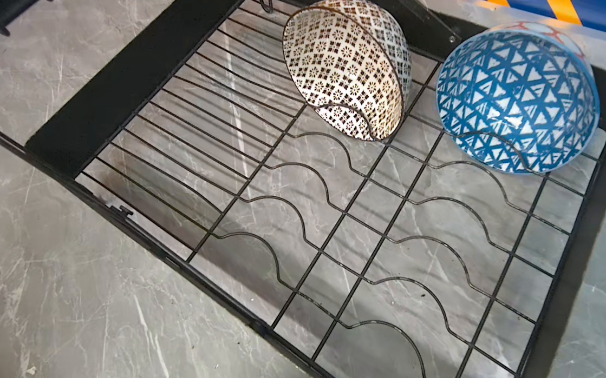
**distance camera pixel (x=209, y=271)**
12.8 in.

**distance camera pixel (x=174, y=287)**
12.9 in.

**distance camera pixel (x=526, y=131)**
11.4 in.

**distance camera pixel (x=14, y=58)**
20.5 in.

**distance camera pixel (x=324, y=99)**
13.7 in.

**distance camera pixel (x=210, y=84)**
16.8 in.

